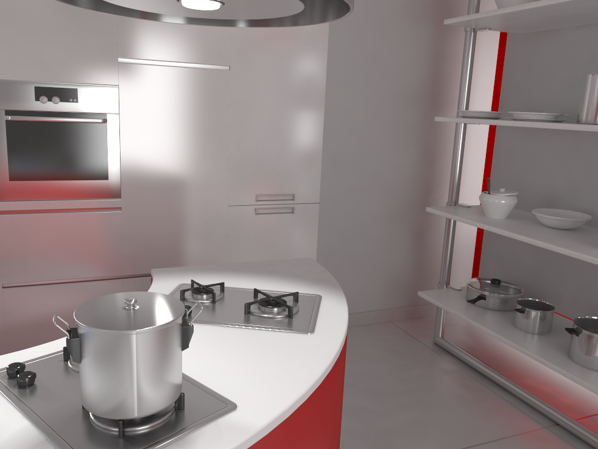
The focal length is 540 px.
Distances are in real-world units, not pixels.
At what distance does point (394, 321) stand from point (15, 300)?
240 centimetres

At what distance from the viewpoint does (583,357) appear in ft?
7.64

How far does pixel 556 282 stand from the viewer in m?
3.00

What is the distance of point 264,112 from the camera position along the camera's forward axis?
3.15 metres

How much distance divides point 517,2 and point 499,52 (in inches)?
43.6

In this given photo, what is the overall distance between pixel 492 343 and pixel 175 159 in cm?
232

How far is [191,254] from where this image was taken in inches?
124

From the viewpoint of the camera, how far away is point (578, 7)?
2.29m

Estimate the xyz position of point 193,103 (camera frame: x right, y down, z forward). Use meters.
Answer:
(-0.58, -0.67, 2.98)

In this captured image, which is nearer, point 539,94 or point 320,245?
point 539,94

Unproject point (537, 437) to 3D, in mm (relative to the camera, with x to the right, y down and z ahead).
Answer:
(1109, 988, 2523)

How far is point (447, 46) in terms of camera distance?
355 cm

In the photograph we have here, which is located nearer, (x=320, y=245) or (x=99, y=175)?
(x=99, y=175)

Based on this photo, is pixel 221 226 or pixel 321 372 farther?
pixel 221 226

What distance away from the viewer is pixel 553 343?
8.38ft

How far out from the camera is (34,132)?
2.70 metres

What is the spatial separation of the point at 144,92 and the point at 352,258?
5.49ft

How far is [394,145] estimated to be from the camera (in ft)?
11.7

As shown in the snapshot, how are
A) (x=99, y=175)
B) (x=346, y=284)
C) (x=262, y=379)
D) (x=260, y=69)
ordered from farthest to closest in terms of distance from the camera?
(x=346, y=284), (x=260, y=69), (x=99, y=175), (x=262, y=379)

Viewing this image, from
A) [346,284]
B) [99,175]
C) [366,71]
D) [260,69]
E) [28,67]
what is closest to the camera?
[28,67]

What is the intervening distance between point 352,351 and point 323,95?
157 cm

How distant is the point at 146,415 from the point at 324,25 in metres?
2.75

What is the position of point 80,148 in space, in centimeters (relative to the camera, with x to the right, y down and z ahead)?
(-114, -39, 280)
